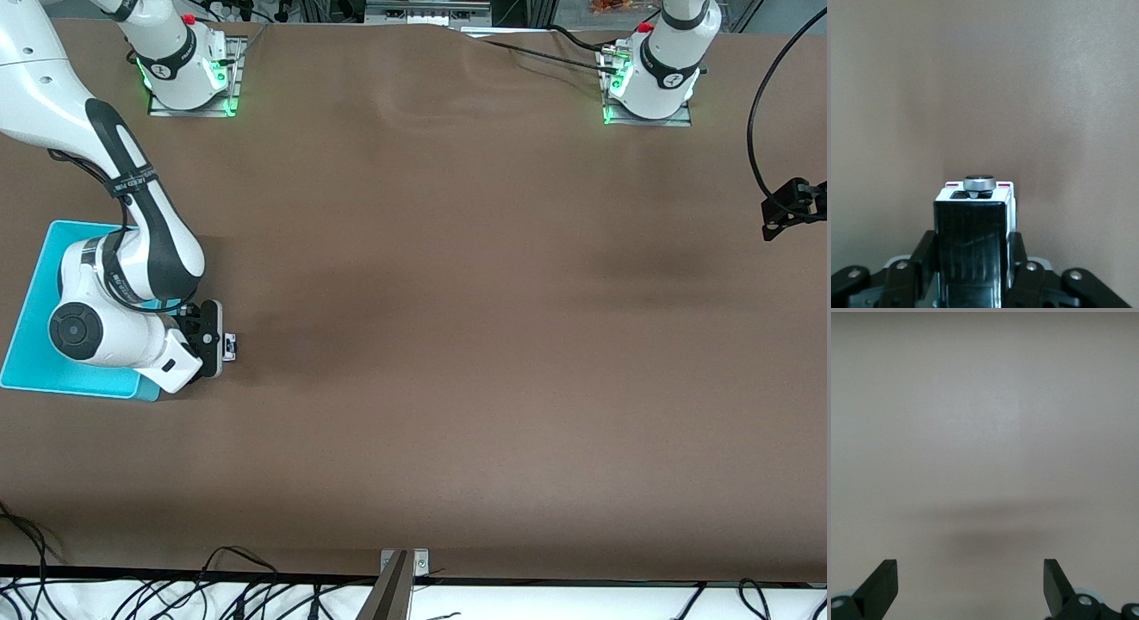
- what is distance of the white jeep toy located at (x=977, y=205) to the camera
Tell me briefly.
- Depth: 5.3in.
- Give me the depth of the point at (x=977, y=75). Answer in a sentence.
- That's 7.2in.
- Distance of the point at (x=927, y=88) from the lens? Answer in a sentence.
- It's roughly 7.6in from the lens.
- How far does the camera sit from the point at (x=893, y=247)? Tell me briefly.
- Roughly 8.4in.
